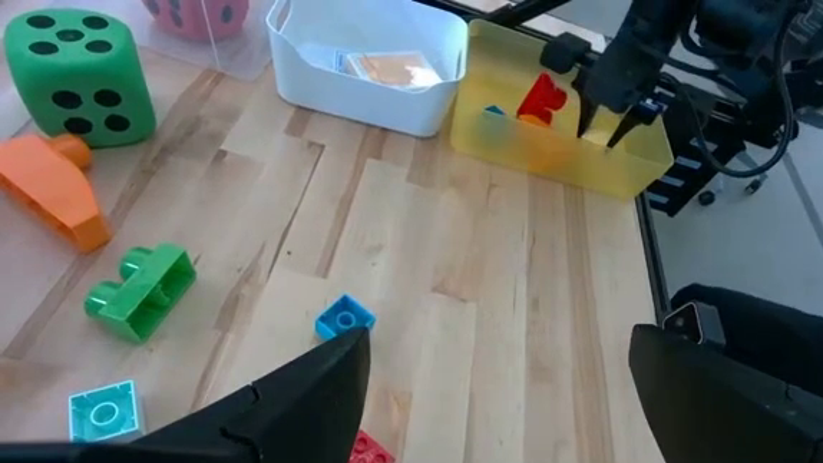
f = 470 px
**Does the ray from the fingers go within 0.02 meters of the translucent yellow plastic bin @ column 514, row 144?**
Nope.

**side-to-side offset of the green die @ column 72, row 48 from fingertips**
30.4 centimeters left.

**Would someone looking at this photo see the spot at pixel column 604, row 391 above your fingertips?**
Nope.

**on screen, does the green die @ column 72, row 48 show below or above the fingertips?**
Above.

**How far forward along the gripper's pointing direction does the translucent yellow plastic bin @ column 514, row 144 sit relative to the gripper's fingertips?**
42.7 centimeters.

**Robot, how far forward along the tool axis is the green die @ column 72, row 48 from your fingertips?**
28.1 centimeters.

